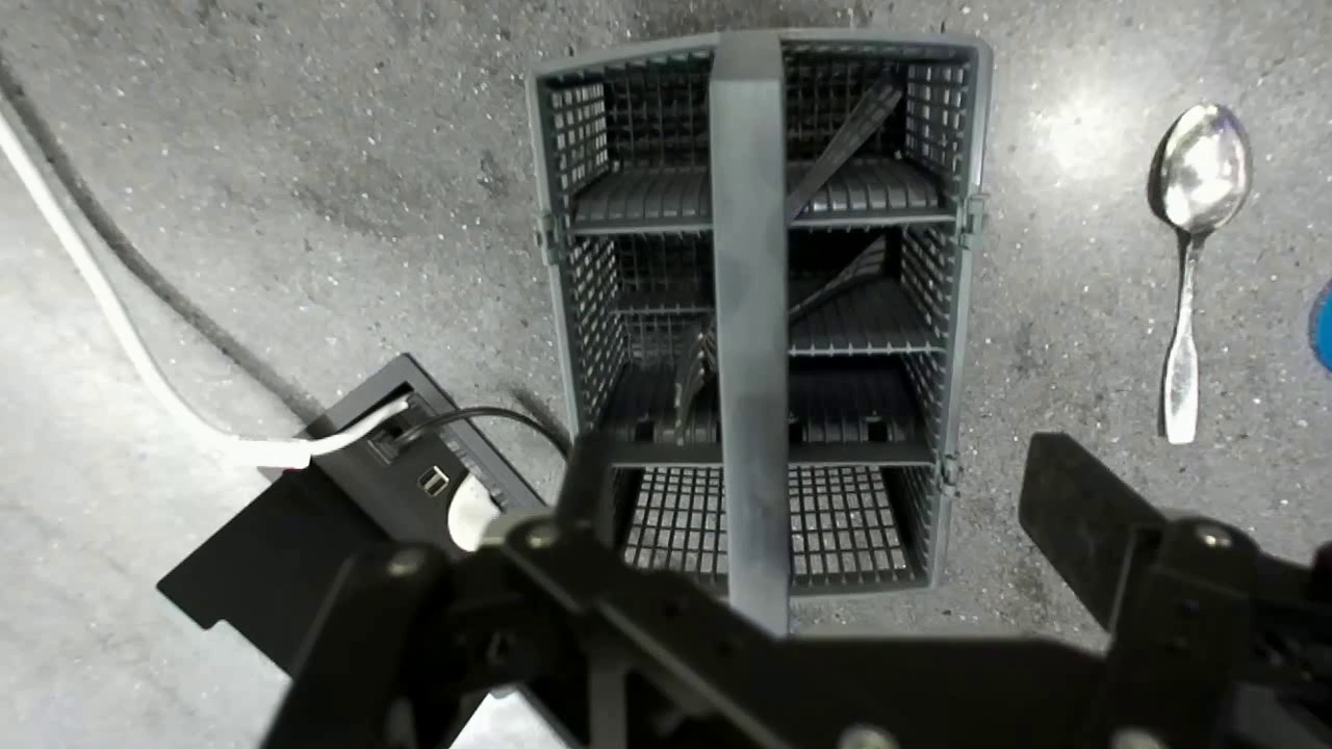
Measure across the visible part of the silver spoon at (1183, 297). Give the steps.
Real size: about 15.2 cm
Edge pixels: (1164, 412), (1217, 105)
Size in the image = sqrt((1217 - 1164)^2 + (412 - 105)^2) = 312 px
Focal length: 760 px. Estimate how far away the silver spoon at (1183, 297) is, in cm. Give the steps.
Distance = focal length * real size / size in the image = 760 * 15.2 / 312 = 37.0 cm
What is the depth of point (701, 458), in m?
0.319
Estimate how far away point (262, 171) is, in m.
0.402
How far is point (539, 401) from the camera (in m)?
0.436
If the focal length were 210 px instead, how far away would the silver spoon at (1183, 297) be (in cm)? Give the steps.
Distance = focal length * real size / size in the image = 210 * 15.2 / 312 = 10.2 cm
